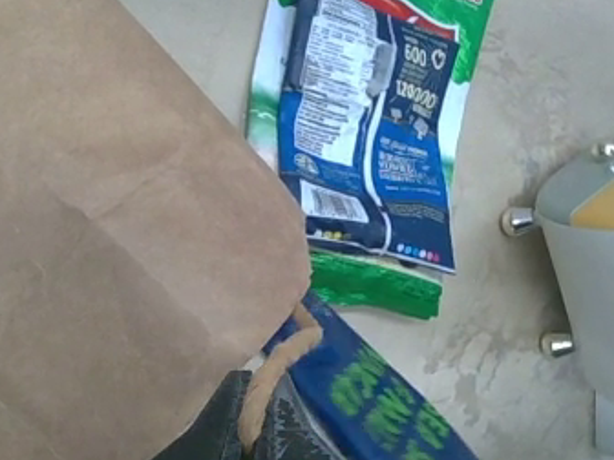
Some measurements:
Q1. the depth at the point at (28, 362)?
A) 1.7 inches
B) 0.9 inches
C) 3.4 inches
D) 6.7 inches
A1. D

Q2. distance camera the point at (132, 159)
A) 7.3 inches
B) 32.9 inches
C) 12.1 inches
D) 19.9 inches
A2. A

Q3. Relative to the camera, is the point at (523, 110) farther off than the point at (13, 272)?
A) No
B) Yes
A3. B

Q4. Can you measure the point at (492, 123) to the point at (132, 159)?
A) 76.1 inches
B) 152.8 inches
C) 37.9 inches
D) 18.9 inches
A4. D

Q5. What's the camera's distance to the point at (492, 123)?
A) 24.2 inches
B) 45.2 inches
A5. A

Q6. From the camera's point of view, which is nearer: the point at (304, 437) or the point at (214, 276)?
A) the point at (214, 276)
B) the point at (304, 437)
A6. B

